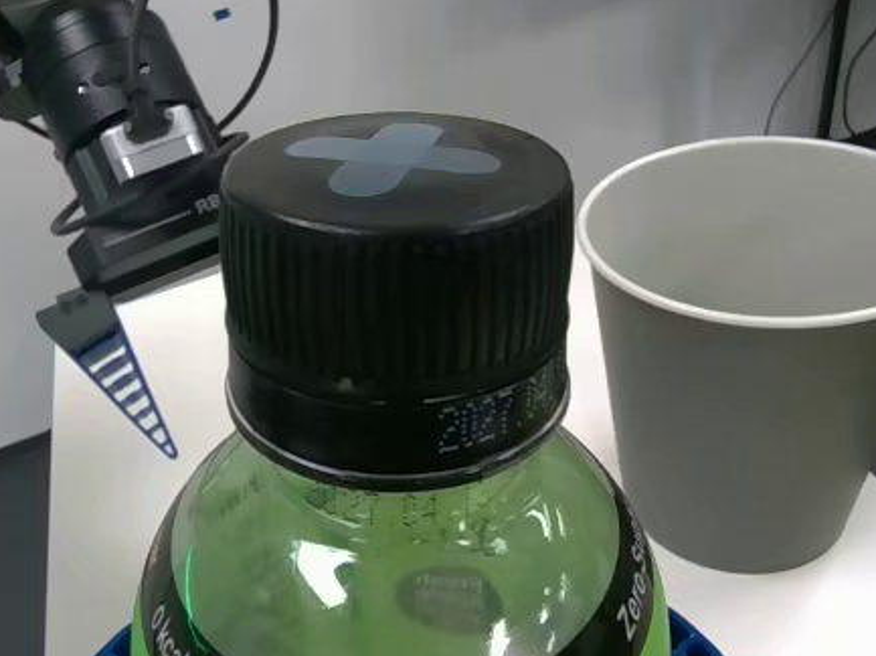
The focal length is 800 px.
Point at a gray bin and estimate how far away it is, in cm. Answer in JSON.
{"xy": [757, 375], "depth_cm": 40.7}
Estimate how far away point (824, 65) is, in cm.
222.7
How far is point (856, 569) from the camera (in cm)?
51.9
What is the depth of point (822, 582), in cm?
51.5
